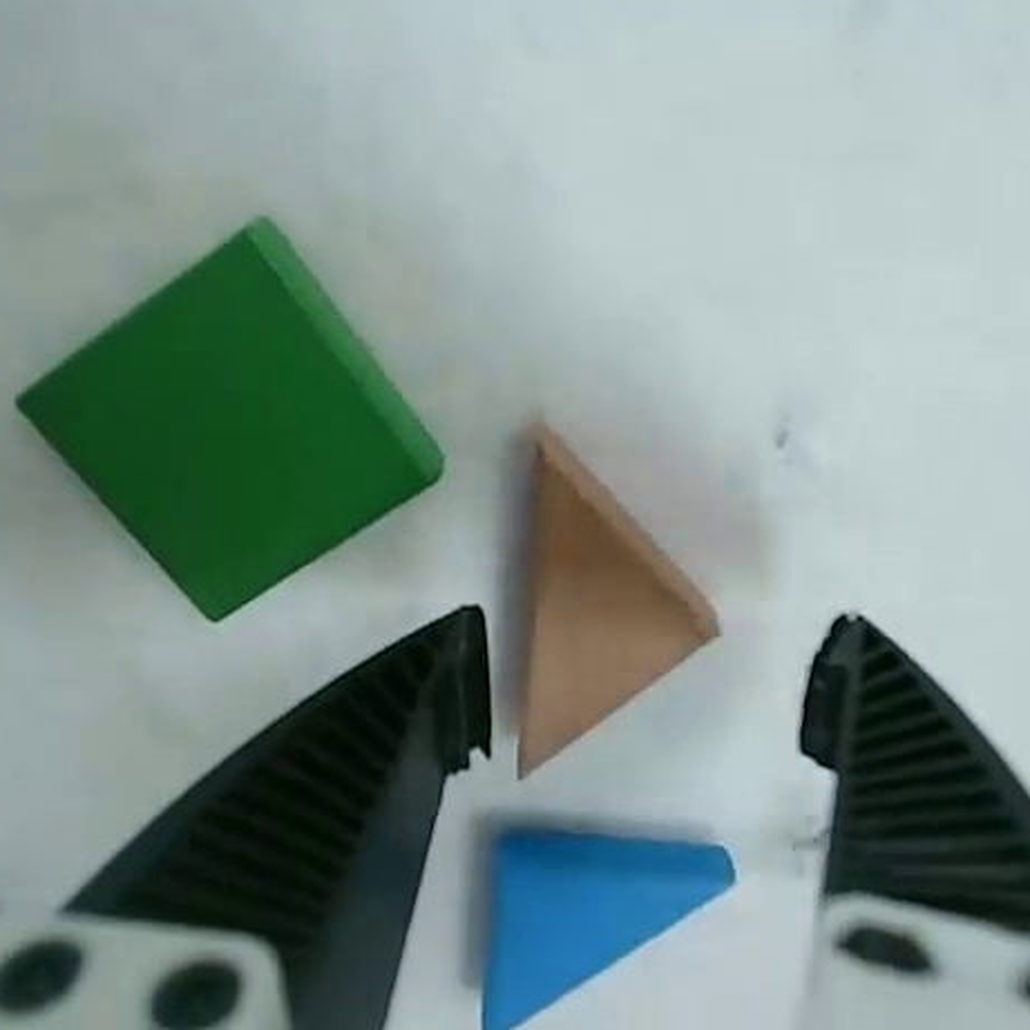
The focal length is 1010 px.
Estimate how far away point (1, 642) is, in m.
0.144
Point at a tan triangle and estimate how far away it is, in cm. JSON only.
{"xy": [599, 604], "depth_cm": 13.9}
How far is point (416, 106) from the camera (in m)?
0.119
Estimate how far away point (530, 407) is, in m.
0.134
